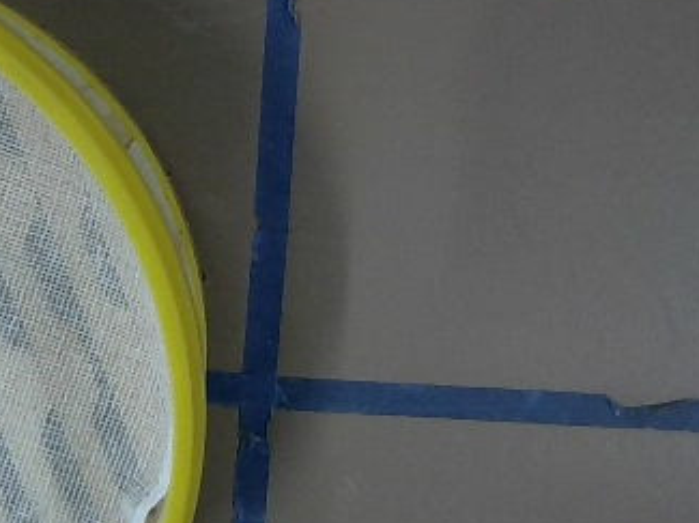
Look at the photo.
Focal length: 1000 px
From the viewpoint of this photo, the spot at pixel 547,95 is 28.8 cm away.
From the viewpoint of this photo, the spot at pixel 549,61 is 28.6 cm away.
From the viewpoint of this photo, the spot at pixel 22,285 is 25.2 cm away.
